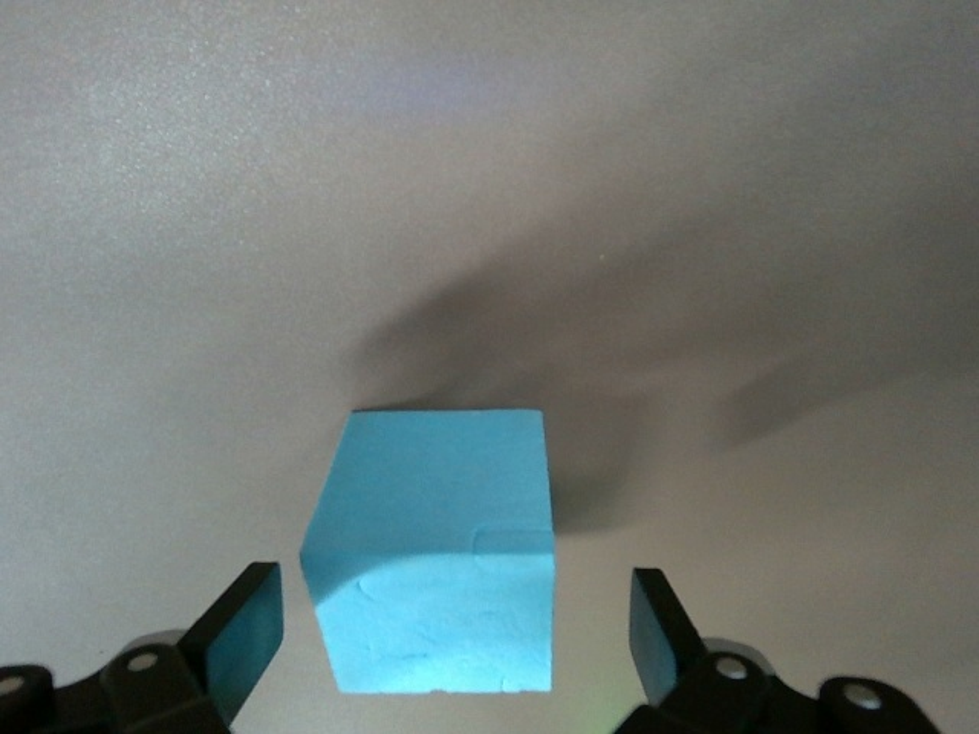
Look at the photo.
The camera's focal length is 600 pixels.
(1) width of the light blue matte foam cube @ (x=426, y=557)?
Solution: 5.9 centimetres.
